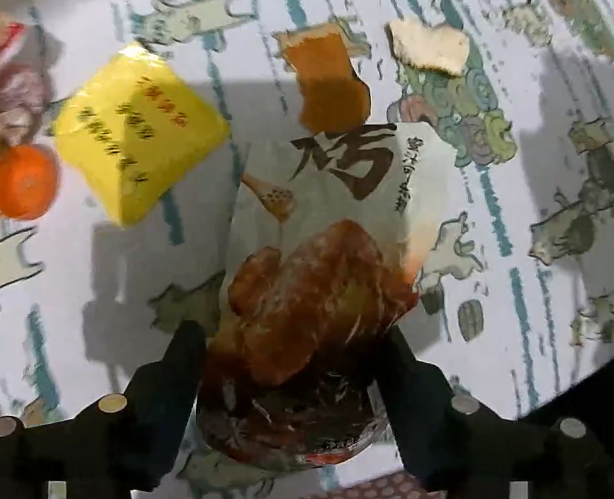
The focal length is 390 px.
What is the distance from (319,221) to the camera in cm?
11.8

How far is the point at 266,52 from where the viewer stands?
0.151 m

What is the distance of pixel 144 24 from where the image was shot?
5.67 inches

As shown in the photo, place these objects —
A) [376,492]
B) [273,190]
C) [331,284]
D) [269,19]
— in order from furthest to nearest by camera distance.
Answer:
[376,492], [269,19], [273,190], [331,284]

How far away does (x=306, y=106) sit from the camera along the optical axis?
0.153 m

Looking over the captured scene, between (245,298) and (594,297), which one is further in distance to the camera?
(594,297)

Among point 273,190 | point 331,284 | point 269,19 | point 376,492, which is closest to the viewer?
point 331,284

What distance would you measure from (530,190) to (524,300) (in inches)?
2.07

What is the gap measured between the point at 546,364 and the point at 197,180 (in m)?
0.185

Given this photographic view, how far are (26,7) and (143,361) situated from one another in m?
0.170

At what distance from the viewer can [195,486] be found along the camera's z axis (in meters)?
0.138

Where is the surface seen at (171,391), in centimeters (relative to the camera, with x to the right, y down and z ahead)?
(-3.0, 3.3, 8.0)

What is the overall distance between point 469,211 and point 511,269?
35 mm

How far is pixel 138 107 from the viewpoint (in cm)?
13.6

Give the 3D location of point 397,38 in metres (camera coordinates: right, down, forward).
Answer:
(0.043, -0.097, 0.158)

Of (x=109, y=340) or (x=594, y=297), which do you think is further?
(x=594, y=297)

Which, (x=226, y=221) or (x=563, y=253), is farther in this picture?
(x=563, y=253)

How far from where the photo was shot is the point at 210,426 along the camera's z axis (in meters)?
0.123

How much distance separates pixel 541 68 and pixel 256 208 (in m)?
0.179

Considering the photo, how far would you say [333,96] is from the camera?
0.154m

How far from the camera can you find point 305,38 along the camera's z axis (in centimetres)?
15.4

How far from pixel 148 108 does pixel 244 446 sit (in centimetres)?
13.1

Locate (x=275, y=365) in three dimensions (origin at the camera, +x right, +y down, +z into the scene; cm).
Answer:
(-0.9, 3.5, 11.3)
